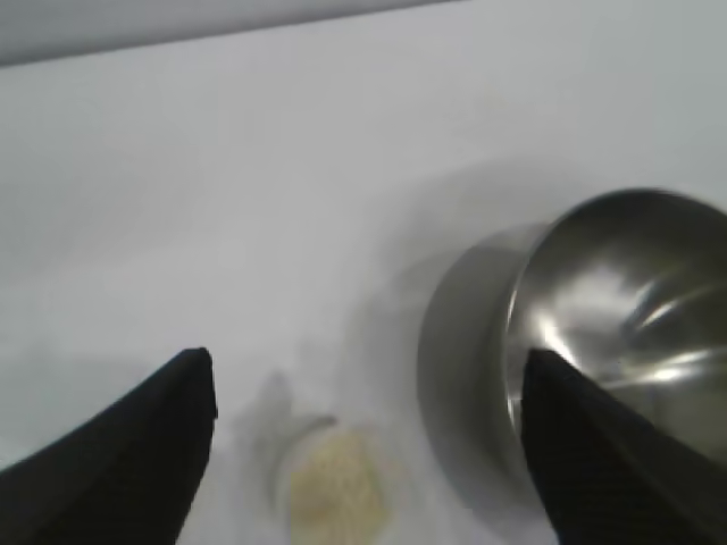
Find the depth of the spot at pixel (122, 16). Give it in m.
The camera is 0.377 m from the spot at pixel (122, 16).
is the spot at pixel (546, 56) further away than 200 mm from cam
yes
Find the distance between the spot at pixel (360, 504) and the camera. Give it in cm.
I'd estimate 31.5 cm.
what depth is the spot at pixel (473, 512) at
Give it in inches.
Its depth is about 13.3 in.
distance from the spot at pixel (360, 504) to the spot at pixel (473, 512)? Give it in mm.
My estimate is 69 mm.
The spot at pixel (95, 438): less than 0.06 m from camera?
no
